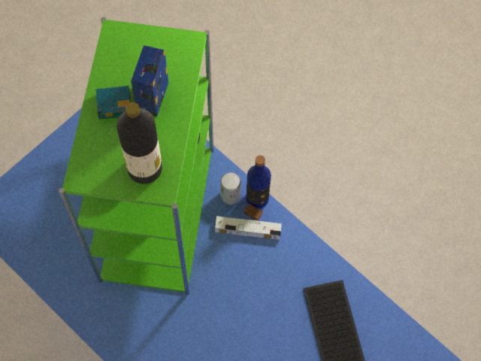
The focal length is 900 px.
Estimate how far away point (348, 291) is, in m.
2.89
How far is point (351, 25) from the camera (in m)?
4.39
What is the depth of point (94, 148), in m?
2.28
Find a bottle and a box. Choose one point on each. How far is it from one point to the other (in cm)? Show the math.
Bottle: pixel (140, 144), depth ≈ 204.3 cm
Box: pixel (150, 80), depth ≈ 218.2 cm
Gap across the image ≈ 16.0 cm
Depth gap = 218.2 - 204.3 = 13.9 cm
Straight-line distance = sqrt(gap across the image^2 + depth gap^2) = sqrt(16.0^2 + 13.9^2) = 21.2 cm
